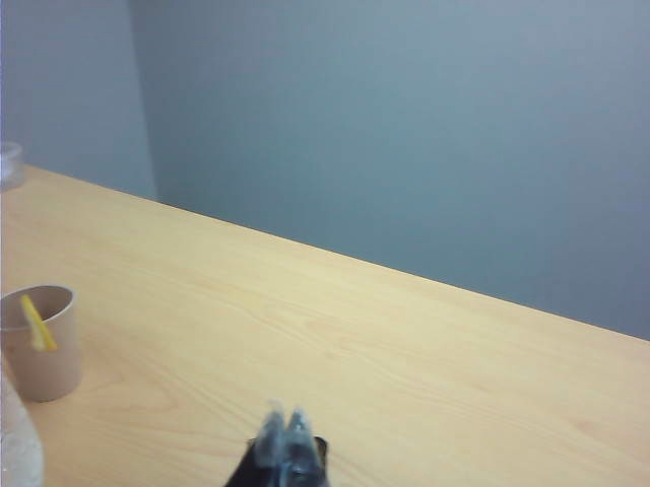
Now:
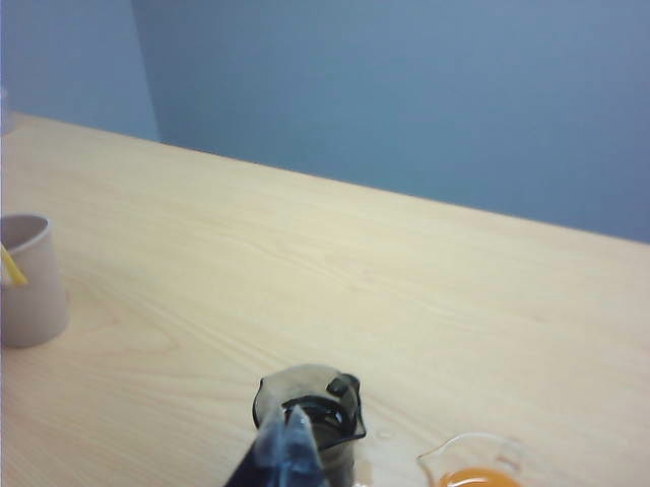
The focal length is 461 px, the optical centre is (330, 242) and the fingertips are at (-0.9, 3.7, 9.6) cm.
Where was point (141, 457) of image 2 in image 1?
out of view
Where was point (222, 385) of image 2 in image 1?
[215, 441]
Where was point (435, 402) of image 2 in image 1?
[390, 462]
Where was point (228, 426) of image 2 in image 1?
[220, 479]
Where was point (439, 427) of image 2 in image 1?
[392, 484]
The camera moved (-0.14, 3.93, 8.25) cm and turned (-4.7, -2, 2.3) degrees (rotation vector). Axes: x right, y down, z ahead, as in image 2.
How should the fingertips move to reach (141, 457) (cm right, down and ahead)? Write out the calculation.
In image 1: out of view, so can't triangulate
Depth ≈ 29.4 cm
Right of the camera = (x - centre x) · depth / focal length = (141 - 330) · 29.4 / 461 = -12.1 cm
Down from the camera = (y - centre y) · depth / focal length = (457 - 242) · 29.4 / 461 = 13.7 cm
From the fingertips = (right, down, depth) - fingertips = (-12.1, 13.7, 29.4) - (-0.9, 3.7, 9.6) = (-11.2, 10.0, 19.8) cm
Between the fingers? no
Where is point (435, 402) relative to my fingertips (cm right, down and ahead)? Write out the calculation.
In image 1: (390, 462)
Lens distortion: small
With the camera's turn undone = (390, 462) rotated by (4.7, 2, -2.3) degrees = (412, 415)
Shift in x = 412 - 435 = -23 px
Pixels from centre = 412 - 330 = 82 px
Depth = (focal length · move right - pixels from centre · move ahead) / shift = (461 · (-0.14) - 82 · 8.25) / (-23) = (-64.54 - 676.5) / (-23) = -741.04 / (-23) = 32.2 cm
Right of the camera = (x - centre x) · depth / focal length = (435 - 330) · 32.2 / 461 = 7.3 cm
Down from the camera = (y - centre y) · depth / focal length = (402 - 242) · 32.2 / 461 = 11.2 cm
From the fingertips = (right, down, depth) - fingertips = (7.3, 11.2, 32.2) - (-0.9, 3.7, 9.6) = (8.2, 7.5, 22.6) cm
Between the fingers? no
